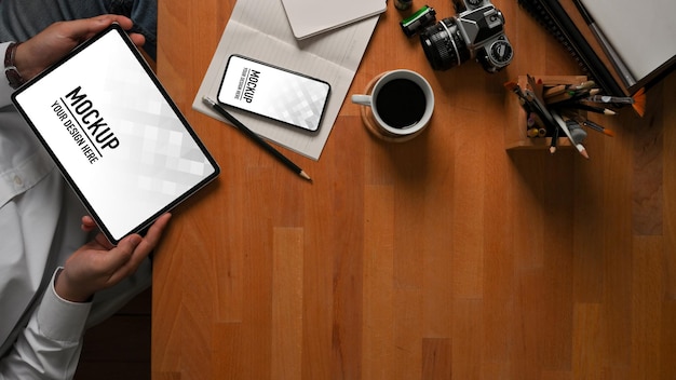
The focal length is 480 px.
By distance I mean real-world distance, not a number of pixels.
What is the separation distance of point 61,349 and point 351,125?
0.56 metres

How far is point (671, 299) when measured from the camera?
688mm

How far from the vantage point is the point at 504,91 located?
0.69 meters

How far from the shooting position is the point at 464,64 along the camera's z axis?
69cm

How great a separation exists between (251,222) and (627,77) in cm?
55

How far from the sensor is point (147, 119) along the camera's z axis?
677mm

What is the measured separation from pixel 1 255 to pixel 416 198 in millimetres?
628

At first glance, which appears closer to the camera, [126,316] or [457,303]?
[457,303]

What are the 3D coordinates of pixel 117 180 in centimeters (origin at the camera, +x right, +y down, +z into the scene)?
(-31, -1, 67)

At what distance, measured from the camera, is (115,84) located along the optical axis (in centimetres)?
67

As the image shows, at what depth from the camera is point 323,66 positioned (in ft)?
2.29

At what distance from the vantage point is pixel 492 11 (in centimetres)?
64

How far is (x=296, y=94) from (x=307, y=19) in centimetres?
11

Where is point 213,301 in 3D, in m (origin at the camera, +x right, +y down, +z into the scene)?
(-0.18, 0.16, 0.69)

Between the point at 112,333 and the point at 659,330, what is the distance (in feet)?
3.90

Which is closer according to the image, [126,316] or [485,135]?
[485,135]

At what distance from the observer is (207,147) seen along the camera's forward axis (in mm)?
690

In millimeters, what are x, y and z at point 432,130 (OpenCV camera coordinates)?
(136, -86, 695)

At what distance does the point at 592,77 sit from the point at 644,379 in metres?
0.44

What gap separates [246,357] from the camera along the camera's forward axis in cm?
69
